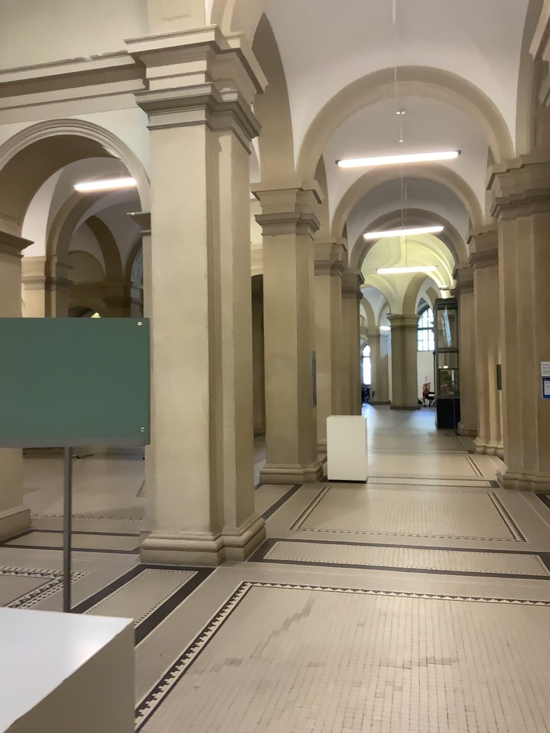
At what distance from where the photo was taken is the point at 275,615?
13.5ft

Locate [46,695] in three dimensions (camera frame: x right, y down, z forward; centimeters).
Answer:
(-46, 68, 123)

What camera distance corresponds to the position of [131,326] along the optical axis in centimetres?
195

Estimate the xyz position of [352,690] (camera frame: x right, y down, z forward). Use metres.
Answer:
(0.40, 1.70, 3.14)

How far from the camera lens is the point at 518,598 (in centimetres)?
437

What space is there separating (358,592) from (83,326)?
11.1 feet

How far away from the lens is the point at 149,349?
2.00 metres

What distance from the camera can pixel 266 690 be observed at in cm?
315

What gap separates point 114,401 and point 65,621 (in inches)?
26.1

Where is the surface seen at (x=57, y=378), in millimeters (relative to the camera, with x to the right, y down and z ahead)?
(-679, 61, 1922)

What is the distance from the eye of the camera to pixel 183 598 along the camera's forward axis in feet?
14.4

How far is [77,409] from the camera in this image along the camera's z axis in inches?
75.8

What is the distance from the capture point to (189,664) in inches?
135

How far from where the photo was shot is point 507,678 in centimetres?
326
